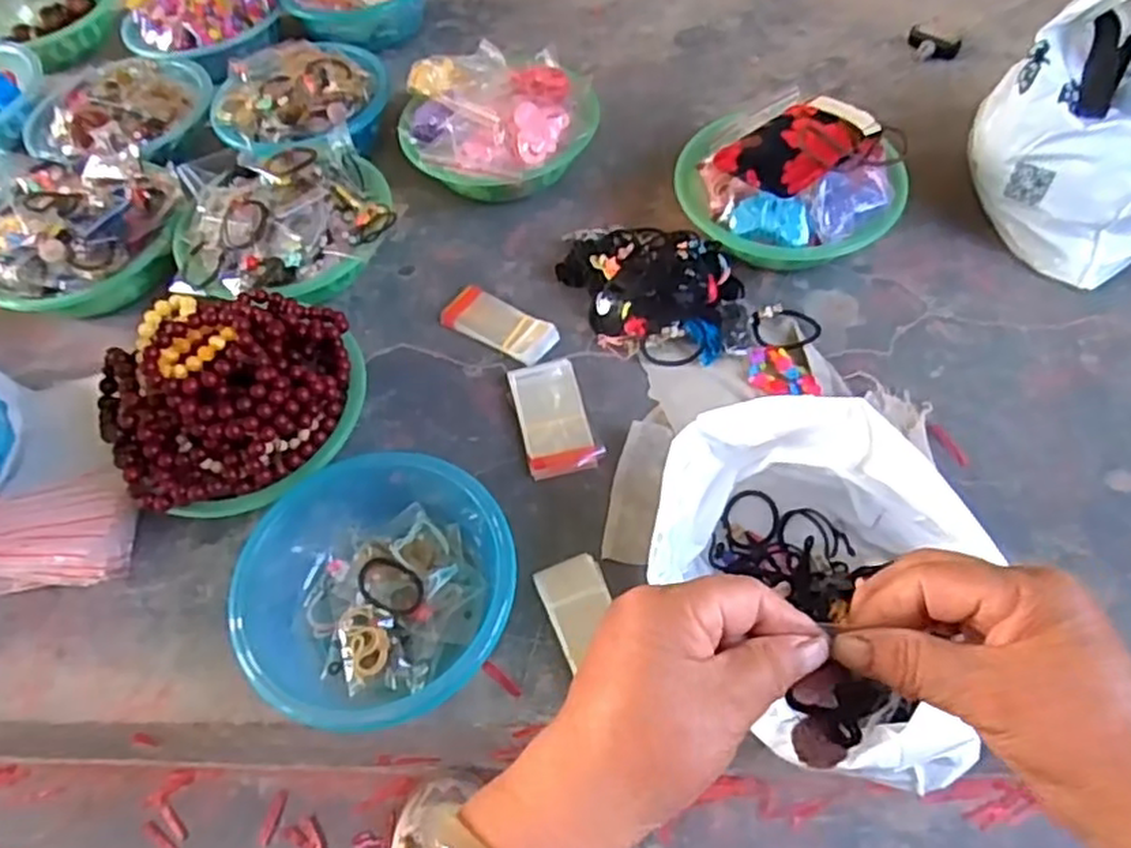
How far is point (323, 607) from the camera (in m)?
0.604
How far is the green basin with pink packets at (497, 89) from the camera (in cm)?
93.4
